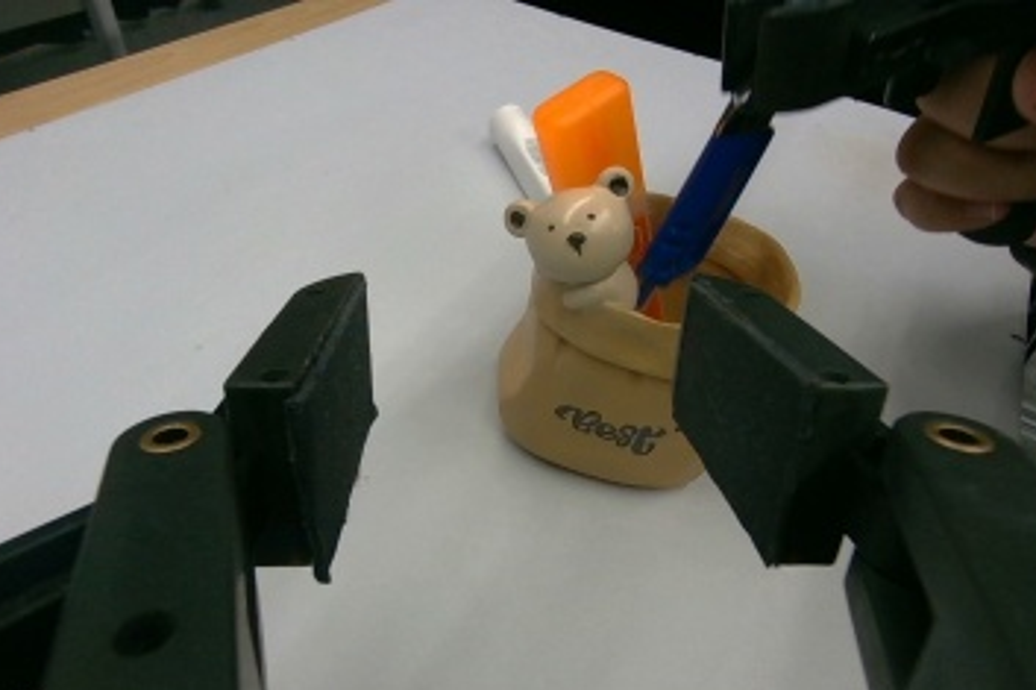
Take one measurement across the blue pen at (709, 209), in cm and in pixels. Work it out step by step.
True span ~ 1.5 cm
Edges: (678, 192), (726, 219)
Span in the image = sqrt((726 - 678)**2 + (219 - 192)**2) = 55 px
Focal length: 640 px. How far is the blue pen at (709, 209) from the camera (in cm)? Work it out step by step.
Distance from the camera = focal length * true span / span in the image = 640 * 1.5 / 55 = 17.5 cm
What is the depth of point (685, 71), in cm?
48.4
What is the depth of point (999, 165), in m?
0.195
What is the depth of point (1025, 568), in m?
0.054
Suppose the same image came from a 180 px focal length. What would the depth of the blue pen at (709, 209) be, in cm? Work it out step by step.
Distance from the camera = focal length * true span / span in the image = 180 * 1.5 / 55 = 4.9 cm
